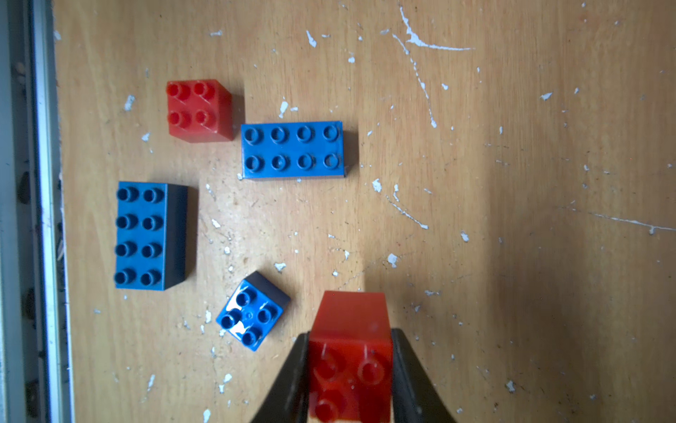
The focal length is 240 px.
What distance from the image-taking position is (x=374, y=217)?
0.164 m

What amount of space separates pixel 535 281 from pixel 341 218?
0.140 m

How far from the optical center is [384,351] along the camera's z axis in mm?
83

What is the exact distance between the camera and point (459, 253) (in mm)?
163

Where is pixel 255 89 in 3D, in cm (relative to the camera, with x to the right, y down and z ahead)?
(-6.0, -7.8, 16.4)

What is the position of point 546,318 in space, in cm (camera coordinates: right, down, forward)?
(14.1, 7.0, 16.4)

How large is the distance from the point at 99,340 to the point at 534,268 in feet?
1.017

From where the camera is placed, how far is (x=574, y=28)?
16.0cm

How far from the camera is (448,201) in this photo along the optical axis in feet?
0.534

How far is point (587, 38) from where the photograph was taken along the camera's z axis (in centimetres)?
16.0

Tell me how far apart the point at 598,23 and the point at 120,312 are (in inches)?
14.95

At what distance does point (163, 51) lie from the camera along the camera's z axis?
0.165 meters

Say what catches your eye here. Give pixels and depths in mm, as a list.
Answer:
- tall red brick (350, 362): 84 mm

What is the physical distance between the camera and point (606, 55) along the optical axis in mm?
160

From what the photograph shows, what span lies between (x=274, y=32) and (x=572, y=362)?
0.296 m
